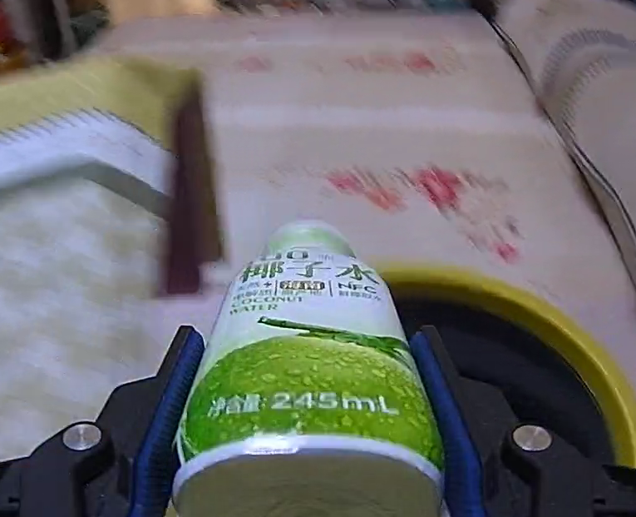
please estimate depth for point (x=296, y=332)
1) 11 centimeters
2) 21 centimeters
1
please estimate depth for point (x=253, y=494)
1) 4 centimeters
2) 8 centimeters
2
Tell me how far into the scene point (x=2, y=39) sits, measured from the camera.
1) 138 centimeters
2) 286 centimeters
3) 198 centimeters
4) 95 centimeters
3
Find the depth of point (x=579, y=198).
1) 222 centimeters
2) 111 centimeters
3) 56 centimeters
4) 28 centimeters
2
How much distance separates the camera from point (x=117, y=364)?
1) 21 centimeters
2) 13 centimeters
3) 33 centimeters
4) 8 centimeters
1
